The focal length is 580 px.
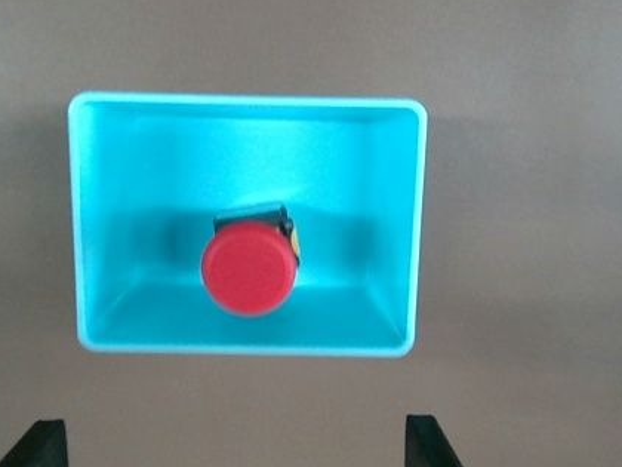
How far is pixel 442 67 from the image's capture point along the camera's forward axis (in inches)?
11.66

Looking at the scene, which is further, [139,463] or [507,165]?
[139,463]

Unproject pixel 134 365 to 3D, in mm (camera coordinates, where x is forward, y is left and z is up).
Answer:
(318, 99, -74)

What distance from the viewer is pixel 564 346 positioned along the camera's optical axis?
0.333 m

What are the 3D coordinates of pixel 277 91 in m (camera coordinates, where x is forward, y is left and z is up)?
(0.293, 0.017, 0.073)

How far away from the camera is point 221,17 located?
11.14 inches

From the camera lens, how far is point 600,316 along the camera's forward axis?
0.330 m

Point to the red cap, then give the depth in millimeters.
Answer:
(249,270), 230 millimeters

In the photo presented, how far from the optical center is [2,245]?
0.980 feet

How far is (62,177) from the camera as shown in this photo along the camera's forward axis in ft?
0.963

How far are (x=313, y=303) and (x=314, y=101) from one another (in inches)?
4.35

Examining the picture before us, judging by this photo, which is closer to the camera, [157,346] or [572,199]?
[157,346]

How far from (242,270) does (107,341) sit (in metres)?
0.069

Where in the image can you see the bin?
[240,113]

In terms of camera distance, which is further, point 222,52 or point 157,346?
point 222,52

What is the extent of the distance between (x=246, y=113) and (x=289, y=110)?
0.96 inches

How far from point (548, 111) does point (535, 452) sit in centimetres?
19.5

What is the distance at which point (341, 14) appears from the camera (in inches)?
11.30

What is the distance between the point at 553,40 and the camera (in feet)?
0.975
